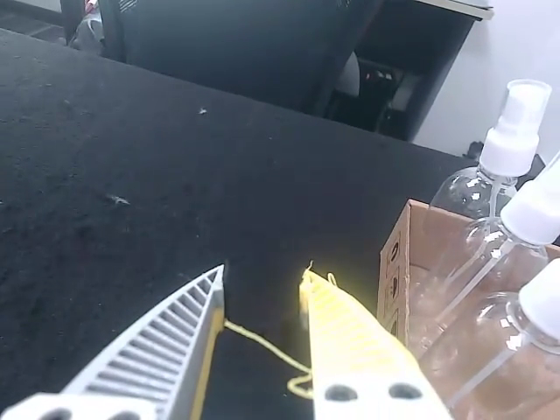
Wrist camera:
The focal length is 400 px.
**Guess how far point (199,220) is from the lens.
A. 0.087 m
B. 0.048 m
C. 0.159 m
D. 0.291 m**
D

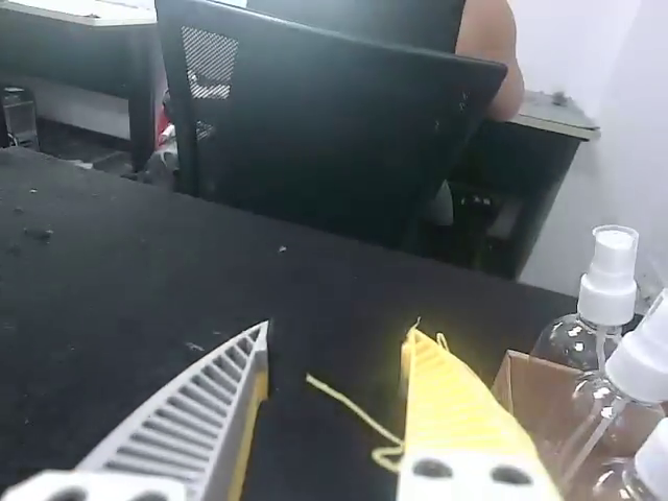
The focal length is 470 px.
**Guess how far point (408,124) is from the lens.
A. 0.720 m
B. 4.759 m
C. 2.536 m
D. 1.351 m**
A

